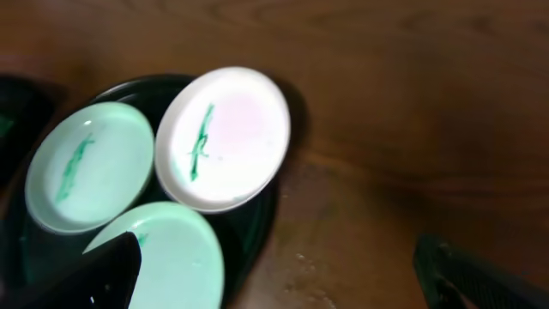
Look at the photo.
the white plate at <224, 134> left-right offset from the fingertips: 6 cm left
forward distance from the gripper tips along the tool axis to the white plate at <224, 134>: 26 cm
